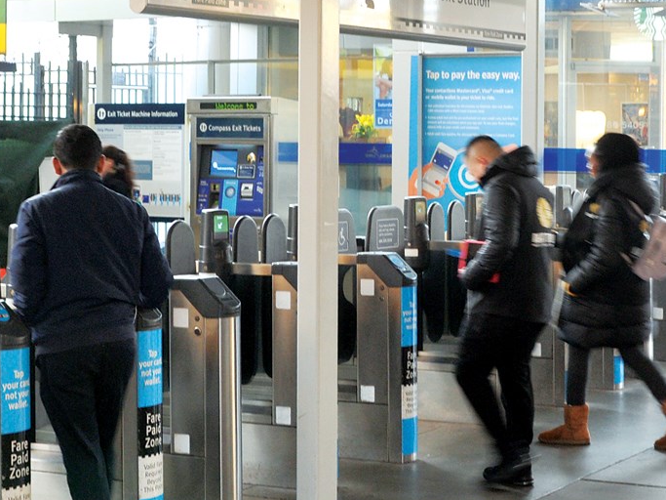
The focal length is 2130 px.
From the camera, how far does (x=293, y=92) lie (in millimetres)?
23515

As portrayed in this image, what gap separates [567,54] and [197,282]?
11.9 m

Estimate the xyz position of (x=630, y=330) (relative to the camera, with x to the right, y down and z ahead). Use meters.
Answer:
(1.46, 0.39, 10.44)

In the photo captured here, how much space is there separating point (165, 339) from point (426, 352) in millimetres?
3772

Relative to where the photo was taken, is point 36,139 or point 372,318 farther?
point 36,139

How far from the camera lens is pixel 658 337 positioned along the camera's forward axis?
16.2 m

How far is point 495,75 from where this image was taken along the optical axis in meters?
18.3

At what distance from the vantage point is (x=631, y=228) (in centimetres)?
1039

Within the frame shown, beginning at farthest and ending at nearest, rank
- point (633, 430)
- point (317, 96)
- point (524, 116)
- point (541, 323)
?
point (524, 116) → point (633, 430) → point (541, 323) → point (317, 96)

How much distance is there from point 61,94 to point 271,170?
4.65 metres

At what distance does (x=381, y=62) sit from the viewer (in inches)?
868

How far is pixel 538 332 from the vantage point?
9.75 metres

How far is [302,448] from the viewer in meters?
7.47

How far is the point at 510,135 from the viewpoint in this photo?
60.6 ft

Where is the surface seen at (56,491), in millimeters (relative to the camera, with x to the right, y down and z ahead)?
(-1116, 973, 8584)

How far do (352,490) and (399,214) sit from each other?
2921mm

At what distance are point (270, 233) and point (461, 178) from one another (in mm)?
7719

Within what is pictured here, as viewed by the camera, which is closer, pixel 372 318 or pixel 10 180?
pixel 372 318

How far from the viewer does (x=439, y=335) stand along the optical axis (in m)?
13.2

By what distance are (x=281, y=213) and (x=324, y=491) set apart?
11001 mm

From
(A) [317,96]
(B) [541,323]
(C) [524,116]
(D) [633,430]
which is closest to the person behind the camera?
(A) [317,96]

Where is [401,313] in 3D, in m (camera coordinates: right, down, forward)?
(0.34, 0.32, 10.56)

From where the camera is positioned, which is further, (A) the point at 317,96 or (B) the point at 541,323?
(B) the point at 541,323
